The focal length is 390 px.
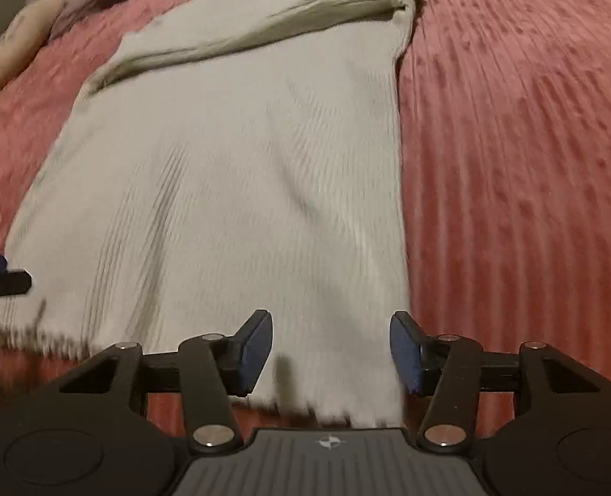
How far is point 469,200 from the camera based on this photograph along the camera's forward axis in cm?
18.5

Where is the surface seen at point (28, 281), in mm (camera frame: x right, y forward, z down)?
(-206, 238, 28)

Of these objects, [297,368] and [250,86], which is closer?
[297,368]

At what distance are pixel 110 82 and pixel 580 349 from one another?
1.693 ft

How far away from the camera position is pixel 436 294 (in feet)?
0.561

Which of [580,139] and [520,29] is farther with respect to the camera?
[520,29]

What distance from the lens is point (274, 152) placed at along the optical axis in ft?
0.776

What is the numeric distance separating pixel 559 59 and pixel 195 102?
0.959 ft

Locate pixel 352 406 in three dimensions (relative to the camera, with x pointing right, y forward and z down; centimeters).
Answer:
(1.9, 15.6, 6.7)

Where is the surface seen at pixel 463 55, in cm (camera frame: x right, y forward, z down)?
(11.3, 24.2, -13.9)

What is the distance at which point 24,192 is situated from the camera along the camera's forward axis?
1.180 feet

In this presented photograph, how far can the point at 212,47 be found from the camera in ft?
1.185

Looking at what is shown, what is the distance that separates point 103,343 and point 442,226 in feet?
0.687

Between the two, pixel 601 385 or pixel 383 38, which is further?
pixel 383 38

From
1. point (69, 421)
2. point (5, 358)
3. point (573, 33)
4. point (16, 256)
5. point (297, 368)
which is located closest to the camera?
point (69, 421)

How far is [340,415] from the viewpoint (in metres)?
0.156

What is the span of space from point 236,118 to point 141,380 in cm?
23.1

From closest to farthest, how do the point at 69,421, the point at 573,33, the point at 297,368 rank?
the point at 69,421, the point at 297,368, the point at 573,33

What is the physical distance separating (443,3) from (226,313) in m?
0.324

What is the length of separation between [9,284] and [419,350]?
274mm

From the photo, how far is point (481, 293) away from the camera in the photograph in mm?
165

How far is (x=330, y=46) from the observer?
0.983 feet

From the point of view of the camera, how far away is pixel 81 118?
0.368 metres
